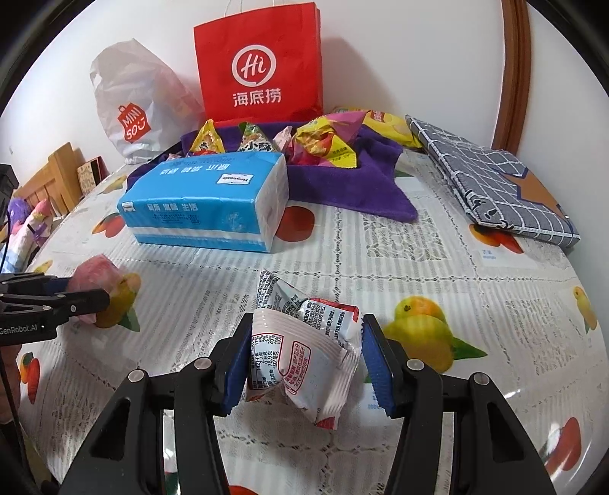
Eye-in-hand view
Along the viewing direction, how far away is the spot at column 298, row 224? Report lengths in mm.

Depth: 215mm.

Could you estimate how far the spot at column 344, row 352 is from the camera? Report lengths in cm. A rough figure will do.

Close to 11cm.

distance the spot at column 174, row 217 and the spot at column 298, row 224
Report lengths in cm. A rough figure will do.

Just about 11cm.

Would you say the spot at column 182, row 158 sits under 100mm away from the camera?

no

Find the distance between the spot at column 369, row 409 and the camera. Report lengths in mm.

102mm.

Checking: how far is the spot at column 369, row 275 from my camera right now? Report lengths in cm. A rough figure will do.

Maybe 17cm.

